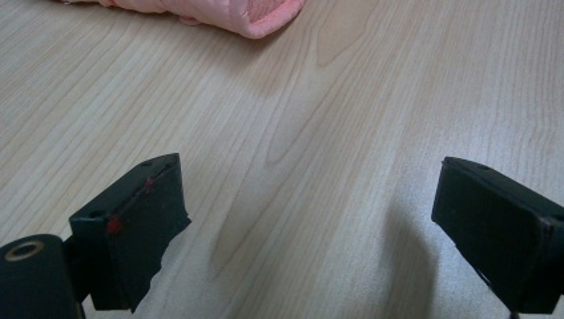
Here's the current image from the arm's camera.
Depth estimate for the pink cuff at (260,16), please. No need to be exact.
About 14 cm
By how much does the camera's distance to the spot at pixel (480,43) exceed its distance to the spot at pixel (142,185)? No need to be exact.
About 7 cm
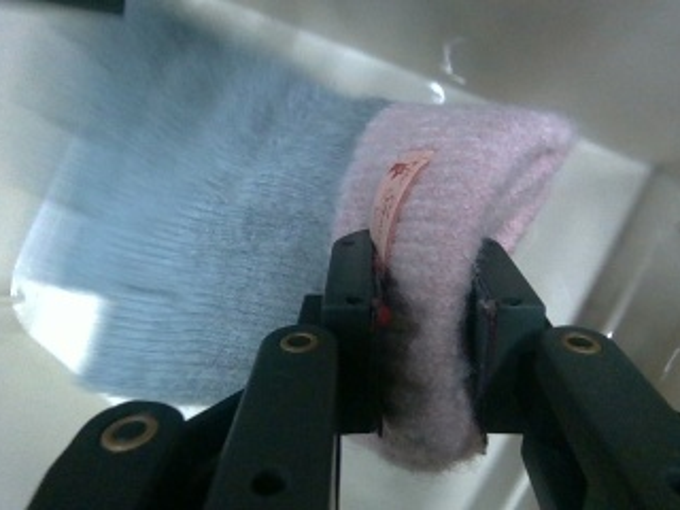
Depth estimate for the small peach-coloured tag at (394,200), please. No need to be exact.
About 10 cm
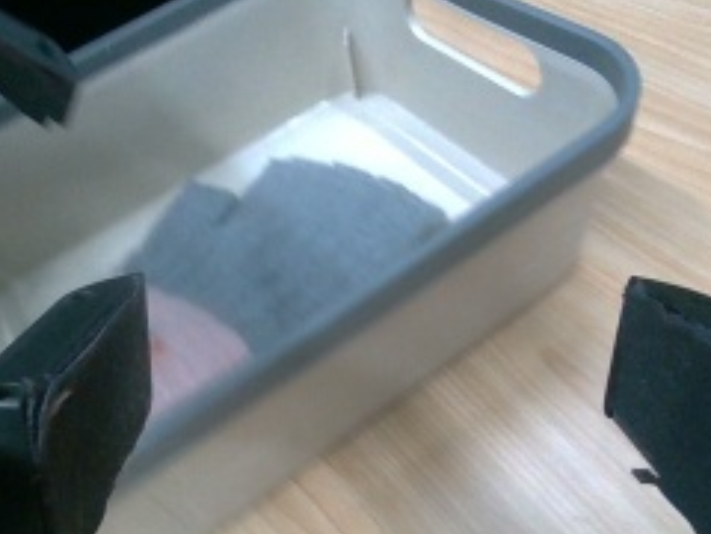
Depth estimate for the bin at (519,212), please. No need to be exact.
About 20 cm
